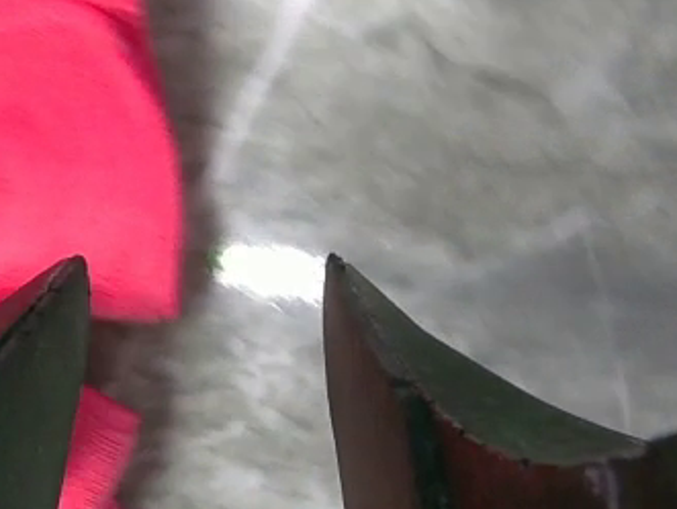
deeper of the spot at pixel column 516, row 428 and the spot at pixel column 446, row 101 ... spot at pixel column 446, row 101
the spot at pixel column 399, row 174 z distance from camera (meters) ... 0.200
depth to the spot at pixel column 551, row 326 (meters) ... 0.200
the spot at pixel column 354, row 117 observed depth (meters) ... 0.199
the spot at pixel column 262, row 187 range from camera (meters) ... 0.209
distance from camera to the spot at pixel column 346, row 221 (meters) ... 0.206
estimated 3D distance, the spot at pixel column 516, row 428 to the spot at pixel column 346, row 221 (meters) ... 0.131
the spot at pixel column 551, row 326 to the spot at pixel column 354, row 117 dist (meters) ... 0.068
